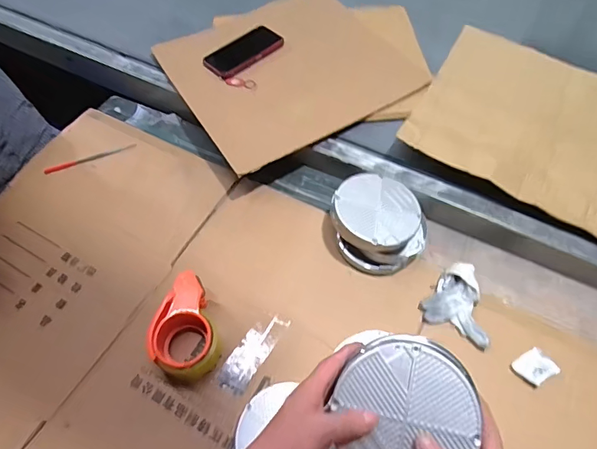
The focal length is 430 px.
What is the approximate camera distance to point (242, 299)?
0.68 meters

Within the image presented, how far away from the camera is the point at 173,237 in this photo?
0.74 meters

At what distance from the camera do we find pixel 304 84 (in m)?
0.85

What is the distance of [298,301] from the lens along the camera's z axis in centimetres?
68.7

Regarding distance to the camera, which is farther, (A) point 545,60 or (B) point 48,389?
(A) point 545,60

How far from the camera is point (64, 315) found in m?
0.66

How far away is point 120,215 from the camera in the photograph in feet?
2.49

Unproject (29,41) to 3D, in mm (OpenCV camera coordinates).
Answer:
(-572, -389, 919)

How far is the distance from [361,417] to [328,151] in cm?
48.2

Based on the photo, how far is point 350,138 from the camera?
0.79 m

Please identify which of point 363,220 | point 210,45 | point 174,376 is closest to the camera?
point 174,376

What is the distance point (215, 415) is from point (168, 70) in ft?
2.07

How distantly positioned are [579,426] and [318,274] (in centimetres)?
41.8

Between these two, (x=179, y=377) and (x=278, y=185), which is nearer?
(x=179, y=377)

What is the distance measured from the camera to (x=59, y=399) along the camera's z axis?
0.59m

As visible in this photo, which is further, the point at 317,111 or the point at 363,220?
the point at 317,111

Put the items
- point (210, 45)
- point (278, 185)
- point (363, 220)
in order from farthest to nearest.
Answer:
point (210, 45) > point (278, 185) > point (363, 220)

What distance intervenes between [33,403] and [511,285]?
725mm

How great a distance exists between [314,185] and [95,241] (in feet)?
1.29

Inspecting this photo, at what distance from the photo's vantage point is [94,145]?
849 millimetres

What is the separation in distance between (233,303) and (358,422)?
12.81 inches

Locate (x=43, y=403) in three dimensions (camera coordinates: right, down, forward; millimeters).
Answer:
(-348, 244, 588)

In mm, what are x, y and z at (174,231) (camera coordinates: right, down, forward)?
(-214, 13, 742)
